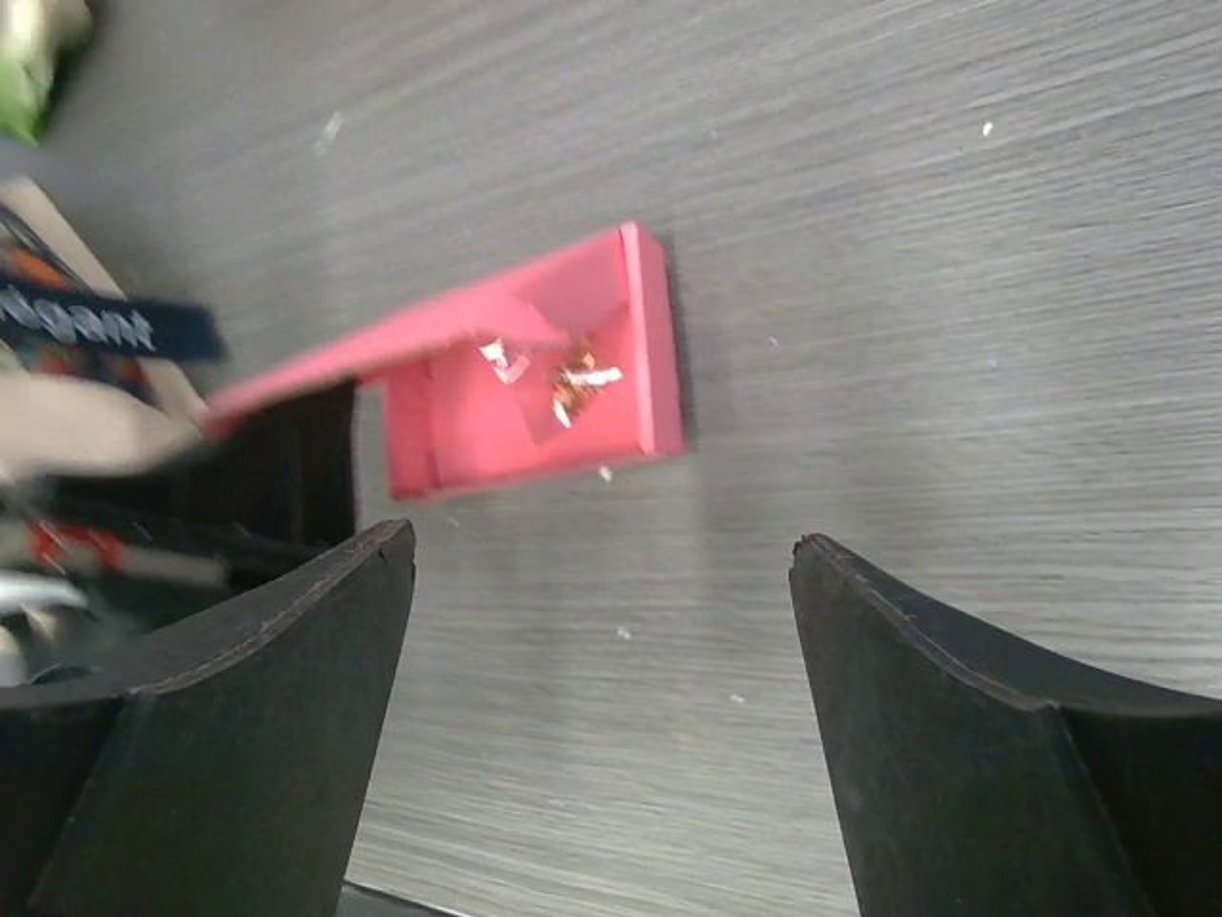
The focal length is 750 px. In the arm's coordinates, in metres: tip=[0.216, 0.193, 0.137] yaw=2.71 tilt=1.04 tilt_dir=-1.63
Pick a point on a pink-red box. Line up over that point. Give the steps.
Pink-red box: pixel (461, 438)
Spot straight below the gripper: (796, 529)
Error right in the picture ≈ -0.149 m
Error up in the picture ≈ 0.036 m
Picture right, in the arm's axes = (cos(yaw), sin(yaw)) = (cos(2.71), sin(2.71)) = (-0.908, 0.418)
Picture up, in the arm's axes = (-sin(yaw), cos(yaw)) = (-0.418, -0.908)
Move = error right * picture right + error up * picture up = -0.149 * (-0.908, 0.418) + 0.036 * (-0.418, -0.908) = (0.120, -0.095) m
New position = tip + move = (0.216, 0.193) + (0.120, -0.095) = (0.336, 0.098) m
Length of the move = sqrt(0.120^2 + (-0.095)^2) = 0.153 m
Lined up already (within 0.02 m)? 0.153 >= 0.02, so no
